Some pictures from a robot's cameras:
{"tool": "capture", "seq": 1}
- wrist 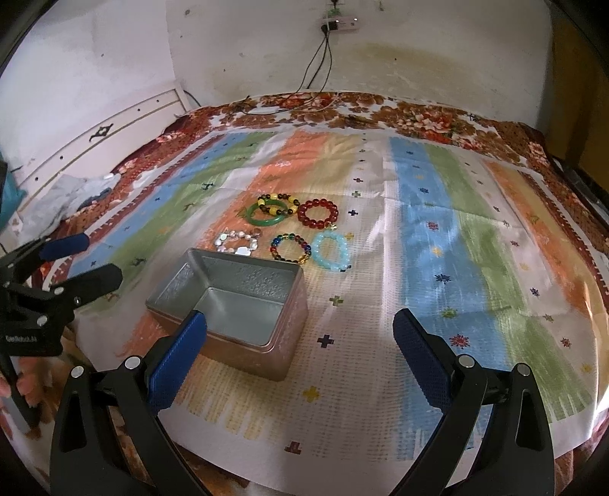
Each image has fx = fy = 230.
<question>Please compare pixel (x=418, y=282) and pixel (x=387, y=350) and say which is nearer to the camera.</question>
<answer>Looks like pixel (x=387, y=350).</answer>
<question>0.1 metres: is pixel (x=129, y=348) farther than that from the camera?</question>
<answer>Yes</answer>
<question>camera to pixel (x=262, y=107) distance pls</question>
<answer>It's about 0.965 metres away.</answer>
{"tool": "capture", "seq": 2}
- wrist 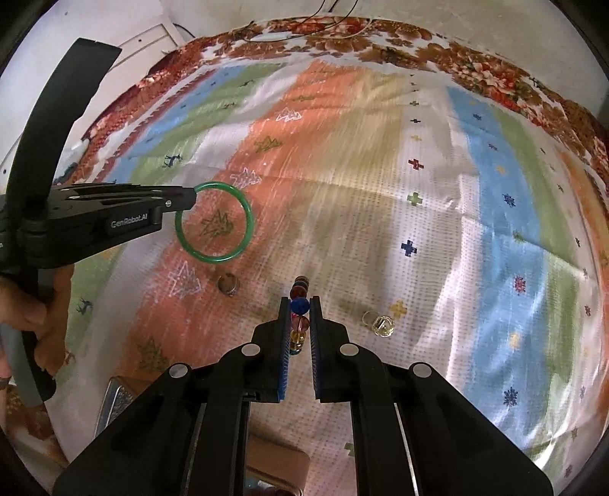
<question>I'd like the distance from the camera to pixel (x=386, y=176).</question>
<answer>Close to 0.236 metres.</answer>
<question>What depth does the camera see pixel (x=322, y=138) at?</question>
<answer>Depth: 0.280 metres.</answer>
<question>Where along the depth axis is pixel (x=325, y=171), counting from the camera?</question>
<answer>Looks like 0.250 metres.</answer>
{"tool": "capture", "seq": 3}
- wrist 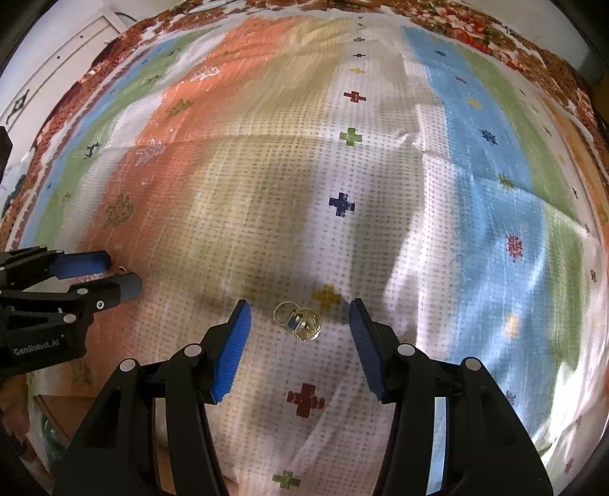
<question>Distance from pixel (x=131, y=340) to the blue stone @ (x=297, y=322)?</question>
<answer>About 0.119 metres.</answer>
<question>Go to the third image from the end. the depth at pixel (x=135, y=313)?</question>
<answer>0.253 metres.</answer>
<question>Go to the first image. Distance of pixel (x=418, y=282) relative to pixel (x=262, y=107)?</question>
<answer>~1.059 metres</answer>
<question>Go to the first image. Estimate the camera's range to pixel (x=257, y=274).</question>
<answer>Estimated at 0.244 metres.</answer>
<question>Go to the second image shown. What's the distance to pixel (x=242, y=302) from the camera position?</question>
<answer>0.191 metres, roughly.</answer>
